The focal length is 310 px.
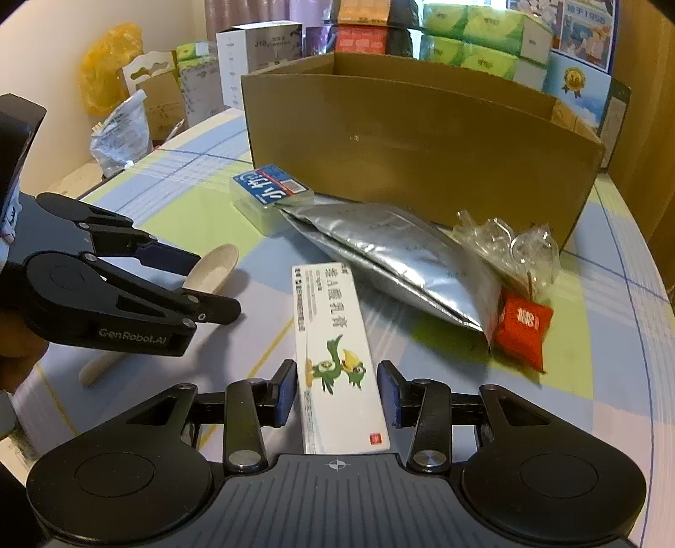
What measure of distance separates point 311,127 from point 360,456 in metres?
0.28

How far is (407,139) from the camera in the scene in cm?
23.7

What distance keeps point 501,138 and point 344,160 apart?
0.14m

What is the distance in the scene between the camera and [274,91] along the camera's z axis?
0.25 meters

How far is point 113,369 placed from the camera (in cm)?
17.9

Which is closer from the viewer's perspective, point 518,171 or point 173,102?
point 518,171

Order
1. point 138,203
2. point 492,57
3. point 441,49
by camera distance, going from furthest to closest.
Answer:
point 441,49 > point 492,57 > point 138,203

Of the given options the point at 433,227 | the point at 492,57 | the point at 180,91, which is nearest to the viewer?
the point at 433,227

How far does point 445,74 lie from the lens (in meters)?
0.33

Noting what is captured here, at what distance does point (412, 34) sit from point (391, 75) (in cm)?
23.1

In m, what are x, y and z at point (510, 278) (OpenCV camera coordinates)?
(0.120, -0.009, 0.196)

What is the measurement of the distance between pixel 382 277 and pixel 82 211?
0.655ft

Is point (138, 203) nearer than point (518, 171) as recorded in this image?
No

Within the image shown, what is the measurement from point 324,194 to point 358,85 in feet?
0.42

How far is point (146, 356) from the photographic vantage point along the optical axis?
18.8 cm

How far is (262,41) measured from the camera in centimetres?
43.7

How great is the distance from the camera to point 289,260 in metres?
0.25

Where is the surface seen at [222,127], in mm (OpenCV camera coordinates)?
(-202, -290, 482)

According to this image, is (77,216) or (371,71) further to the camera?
(371,71)

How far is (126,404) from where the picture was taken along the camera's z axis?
16.3 cm

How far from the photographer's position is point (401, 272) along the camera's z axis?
0.588ft

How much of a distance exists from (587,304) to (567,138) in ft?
0.48

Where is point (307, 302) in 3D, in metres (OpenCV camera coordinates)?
(-0.017, 0.006, 0.184)
